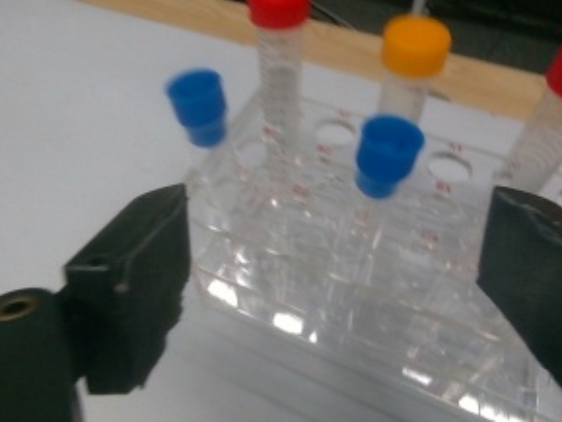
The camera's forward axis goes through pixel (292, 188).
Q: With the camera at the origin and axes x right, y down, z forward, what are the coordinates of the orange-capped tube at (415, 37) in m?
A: (0.038, -0.046, 0.131)
